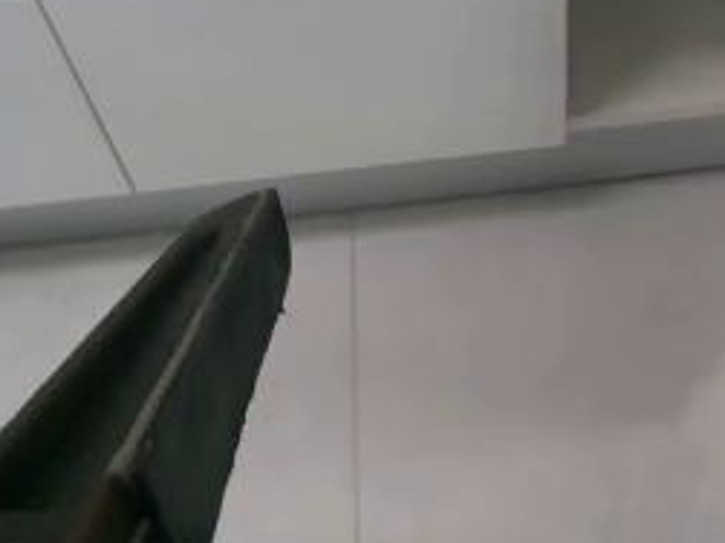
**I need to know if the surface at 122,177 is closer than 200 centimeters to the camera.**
Yes.

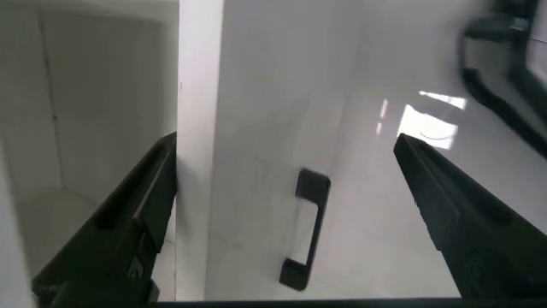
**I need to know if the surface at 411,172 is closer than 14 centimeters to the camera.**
Yes.

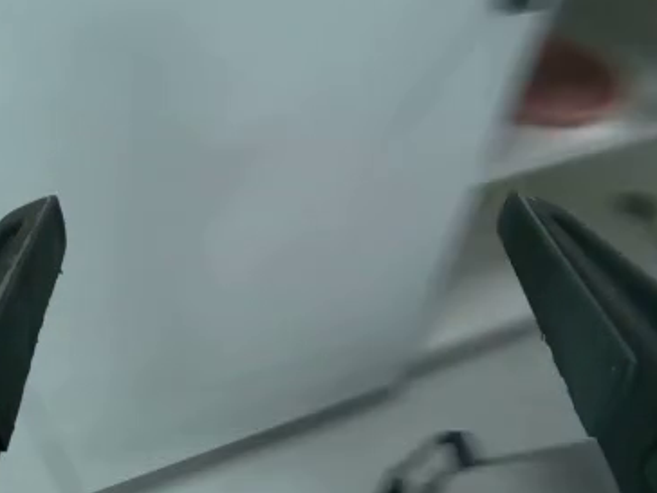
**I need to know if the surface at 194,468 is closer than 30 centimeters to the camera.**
No.

